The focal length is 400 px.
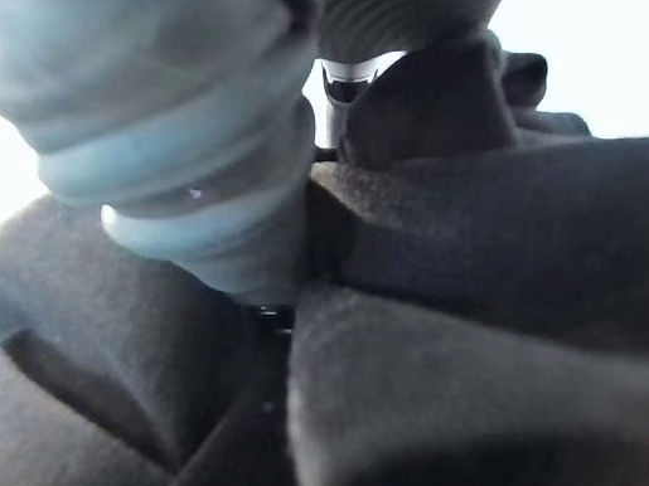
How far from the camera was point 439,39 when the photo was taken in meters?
0.096

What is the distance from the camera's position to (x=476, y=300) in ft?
0.257

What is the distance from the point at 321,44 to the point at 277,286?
0.186ft

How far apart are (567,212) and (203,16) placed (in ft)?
0.238

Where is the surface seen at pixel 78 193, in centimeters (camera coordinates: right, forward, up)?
(-4.7, 7.5, 0.9)

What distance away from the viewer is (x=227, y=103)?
2.72 inches

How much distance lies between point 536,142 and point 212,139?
0.076m

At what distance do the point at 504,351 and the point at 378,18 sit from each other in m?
0.074

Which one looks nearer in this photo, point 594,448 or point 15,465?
point 594,448

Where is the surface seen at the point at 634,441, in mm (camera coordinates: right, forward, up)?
(47, 60, -30)

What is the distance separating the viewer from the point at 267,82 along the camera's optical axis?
0.224ft

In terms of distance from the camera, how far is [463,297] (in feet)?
0.260

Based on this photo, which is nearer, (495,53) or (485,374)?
(485,374)

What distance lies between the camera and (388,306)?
8.3 cm

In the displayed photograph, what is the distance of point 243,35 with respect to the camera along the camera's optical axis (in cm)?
6.6

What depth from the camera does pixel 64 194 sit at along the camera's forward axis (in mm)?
75
